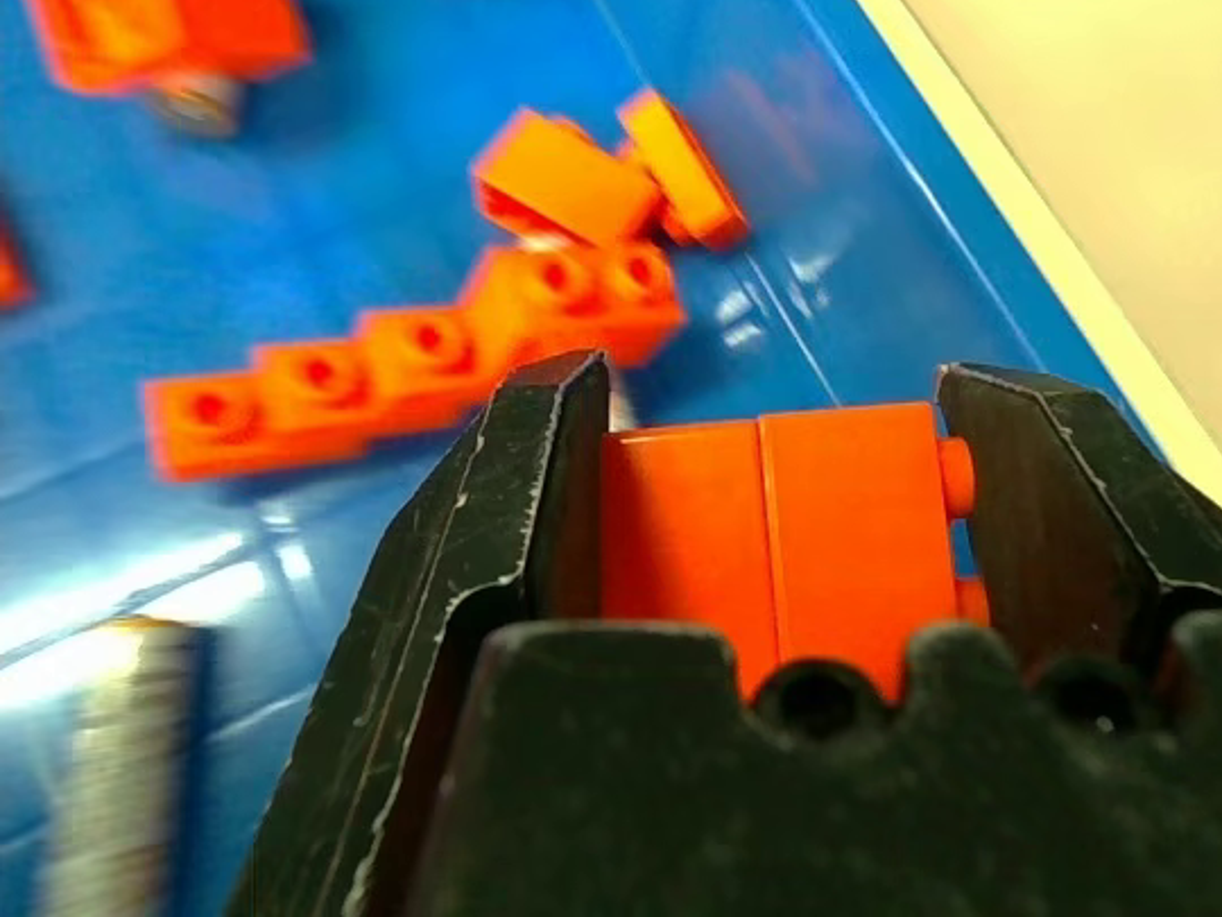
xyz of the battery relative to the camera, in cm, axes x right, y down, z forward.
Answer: (-8.7, 6.4, 12.9)
